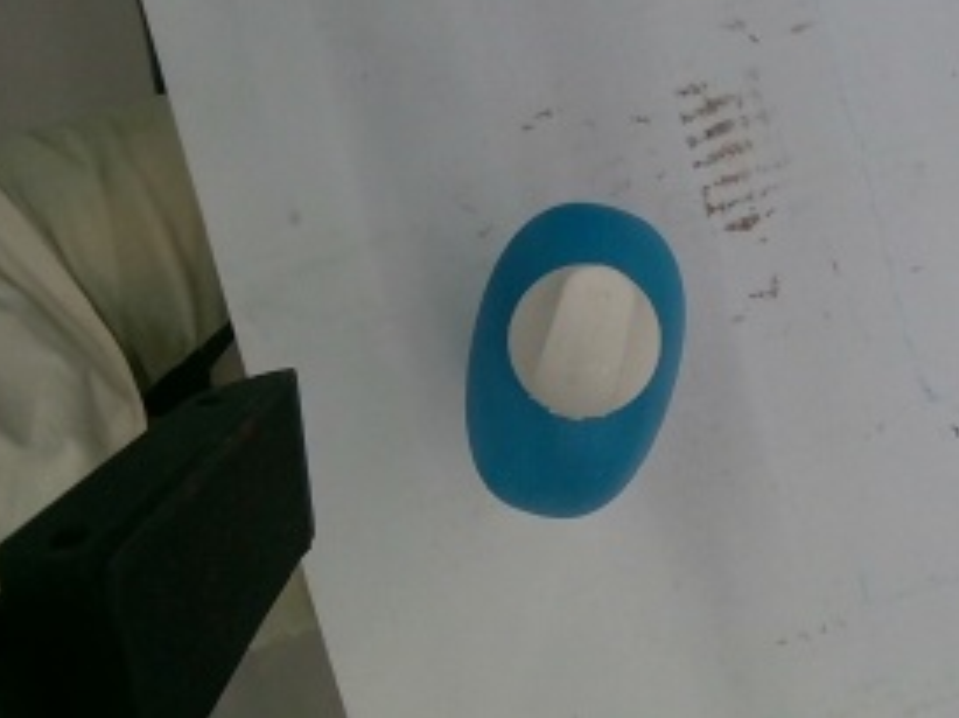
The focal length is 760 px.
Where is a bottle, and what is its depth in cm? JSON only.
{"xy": [575, 439], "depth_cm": 18.2}
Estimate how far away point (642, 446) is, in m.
0.20
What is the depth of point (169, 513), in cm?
6.7
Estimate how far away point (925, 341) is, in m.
0.36
